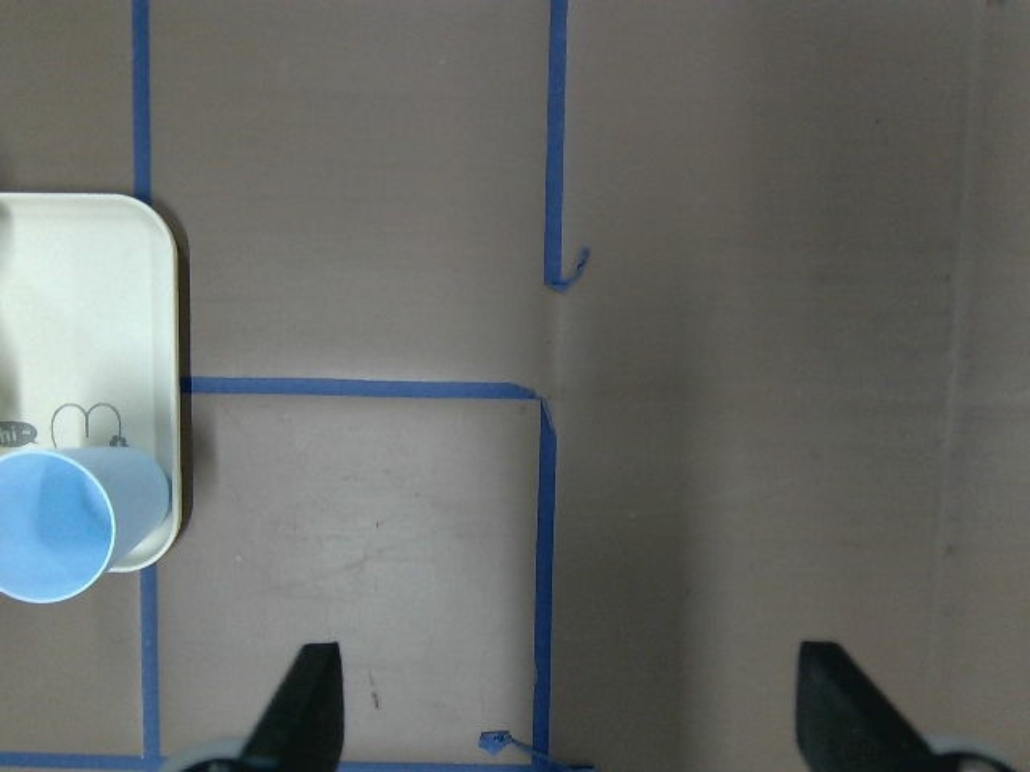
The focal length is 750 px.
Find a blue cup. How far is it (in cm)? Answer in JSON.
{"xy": [76, 505], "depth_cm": 43.8}
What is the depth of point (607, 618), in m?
0.456
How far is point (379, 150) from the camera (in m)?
0.433
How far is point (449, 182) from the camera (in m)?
0.435
